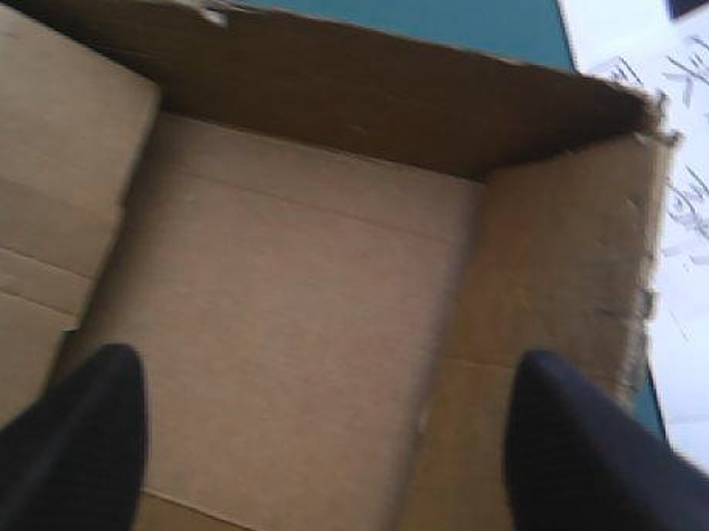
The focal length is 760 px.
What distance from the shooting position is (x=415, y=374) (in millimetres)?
328

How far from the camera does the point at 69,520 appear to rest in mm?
90

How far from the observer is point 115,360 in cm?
10.9

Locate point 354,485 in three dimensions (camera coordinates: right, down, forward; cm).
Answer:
(0.0, 8.8, 32.1)

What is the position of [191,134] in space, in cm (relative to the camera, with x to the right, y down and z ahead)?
(-7.7, -6.2, 35.4)

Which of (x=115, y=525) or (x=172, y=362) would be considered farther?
(x=172, y=362)

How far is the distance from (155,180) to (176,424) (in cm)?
10.9

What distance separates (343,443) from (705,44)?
258mm

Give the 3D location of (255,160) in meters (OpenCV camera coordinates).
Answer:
(-0.046, -0.048, 0.350)

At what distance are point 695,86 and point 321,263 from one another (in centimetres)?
20.1

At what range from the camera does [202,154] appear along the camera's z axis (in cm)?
35.1

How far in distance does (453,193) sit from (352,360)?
3.41 inches

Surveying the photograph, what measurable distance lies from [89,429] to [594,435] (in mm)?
61

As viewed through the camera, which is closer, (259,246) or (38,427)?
(38,427)

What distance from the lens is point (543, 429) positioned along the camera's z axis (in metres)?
0.107

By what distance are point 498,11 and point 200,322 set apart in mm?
201

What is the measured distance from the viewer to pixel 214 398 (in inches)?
12.98

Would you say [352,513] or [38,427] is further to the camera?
[352,513]

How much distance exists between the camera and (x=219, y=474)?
1.060 ft

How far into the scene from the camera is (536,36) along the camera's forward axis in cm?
35.9

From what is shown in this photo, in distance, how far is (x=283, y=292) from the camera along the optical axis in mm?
338
